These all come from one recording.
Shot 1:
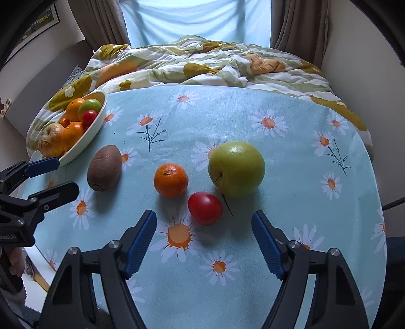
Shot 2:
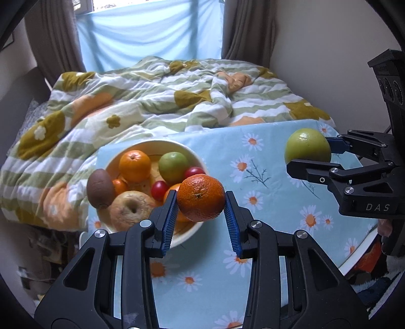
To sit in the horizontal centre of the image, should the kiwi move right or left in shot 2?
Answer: Right.
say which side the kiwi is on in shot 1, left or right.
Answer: Left.
